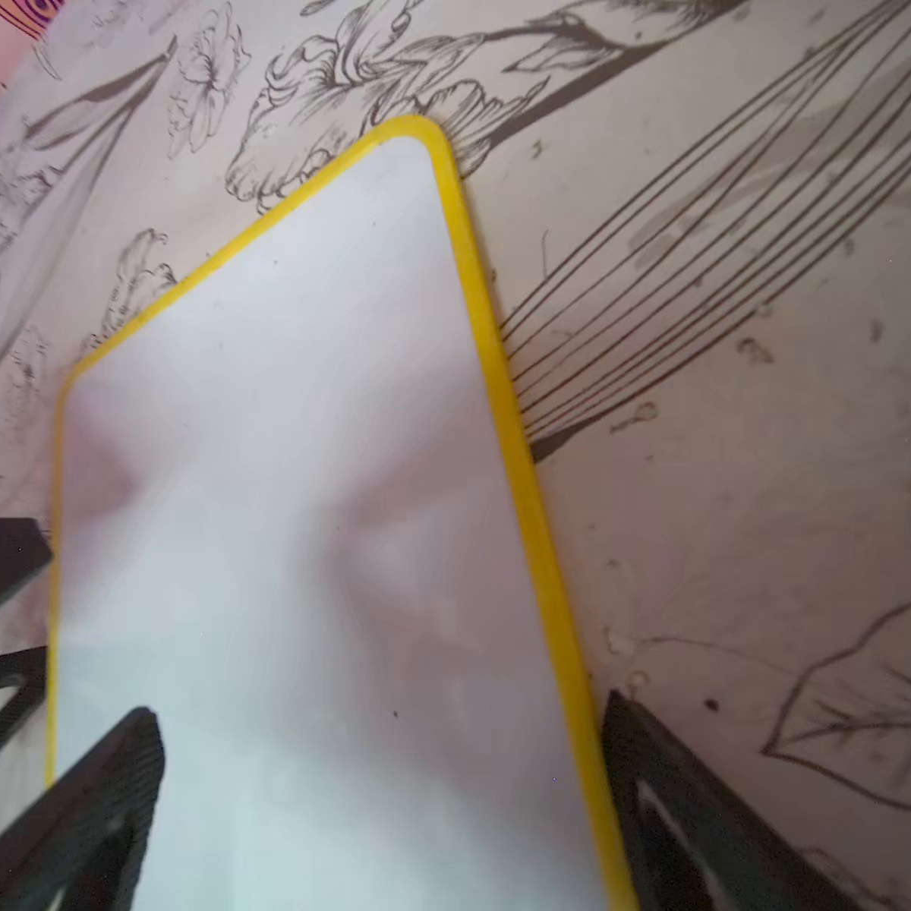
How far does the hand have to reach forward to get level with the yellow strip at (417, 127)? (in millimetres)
111 millimetres.
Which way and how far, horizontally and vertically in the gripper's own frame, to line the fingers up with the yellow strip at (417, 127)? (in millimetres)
9 millimetres right and 99 millimetres up.
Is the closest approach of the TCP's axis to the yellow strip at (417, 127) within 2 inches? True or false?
False.
